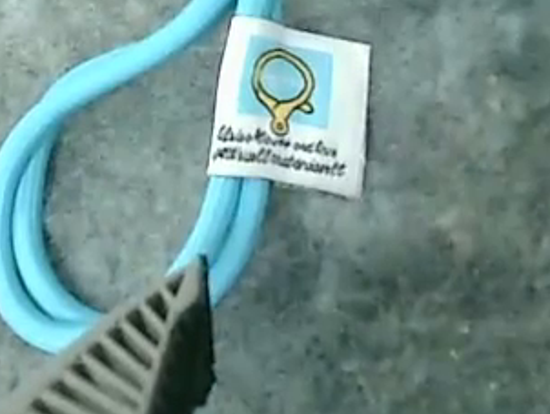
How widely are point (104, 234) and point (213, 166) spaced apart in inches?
1.01

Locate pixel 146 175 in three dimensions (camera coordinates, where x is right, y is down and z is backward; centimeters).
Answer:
(-2.4, -0.6, -15.1)

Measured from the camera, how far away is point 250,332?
0.142 meters

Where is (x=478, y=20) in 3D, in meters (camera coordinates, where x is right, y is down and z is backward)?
(0.036, -0.033, -0.142)

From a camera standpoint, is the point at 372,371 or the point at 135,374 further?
the point at 372,371

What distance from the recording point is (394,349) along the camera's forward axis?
13.8 cm

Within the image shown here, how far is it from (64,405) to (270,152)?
6.0 cm

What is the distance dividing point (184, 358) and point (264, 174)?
4.2 centimetres

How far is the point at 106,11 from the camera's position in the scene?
0.512 ft

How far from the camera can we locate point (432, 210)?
0.458ft

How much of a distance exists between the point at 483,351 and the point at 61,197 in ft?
0.262

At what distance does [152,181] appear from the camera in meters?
0.150

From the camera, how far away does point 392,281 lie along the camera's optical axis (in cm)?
14.0

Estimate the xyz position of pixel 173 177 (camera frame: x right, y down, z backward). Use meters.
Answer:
(-0.018, -0.005, -0.149)

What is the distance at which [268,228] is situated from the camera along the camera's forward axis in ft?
0.473

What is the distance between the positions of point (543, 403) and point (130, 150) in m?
0.084

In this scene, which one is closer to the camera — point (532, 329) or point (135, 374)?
point (135, 374)

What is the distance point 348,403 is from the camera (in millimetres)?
139

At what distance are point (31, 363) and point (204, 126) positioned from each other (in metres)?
0.052

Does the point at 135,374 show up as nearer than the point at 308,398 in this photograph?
Yes

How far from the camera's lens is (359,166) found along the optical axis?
14.2cm
